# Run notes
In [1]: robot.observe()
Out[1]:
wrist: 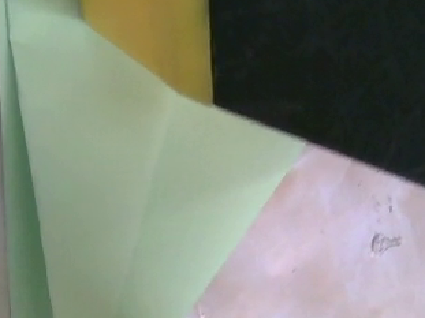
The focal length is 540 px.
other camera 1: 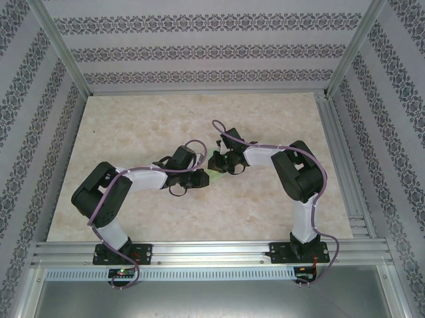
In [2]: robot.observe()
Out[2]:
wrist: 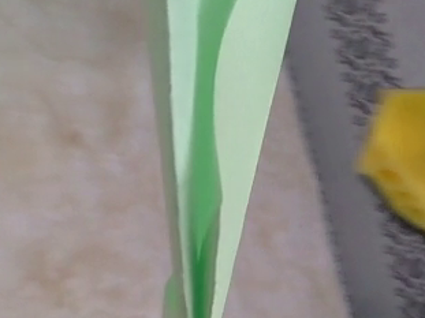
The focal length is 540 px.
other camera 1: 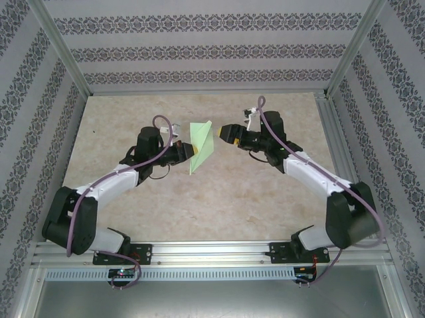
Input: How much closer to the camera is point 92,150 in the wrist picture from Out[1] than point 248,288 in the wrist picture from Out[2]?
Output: 14.0 in.
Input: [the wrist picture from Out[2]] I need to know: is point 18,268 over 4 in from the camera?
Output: Yes.
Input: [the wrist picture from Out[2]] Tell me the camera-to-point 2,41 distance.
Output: 11.4 in.
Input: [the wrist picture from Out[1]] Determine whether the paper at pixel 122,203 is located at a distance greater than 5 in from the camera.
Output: No.
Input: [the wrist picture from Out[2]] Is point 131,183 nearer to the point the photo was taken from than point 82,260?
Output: No.
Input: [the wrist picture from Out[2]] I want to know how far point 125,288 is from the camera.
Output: 12.7 in.
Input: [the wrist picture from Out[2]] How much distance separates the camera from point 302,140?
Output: 25.5 in.
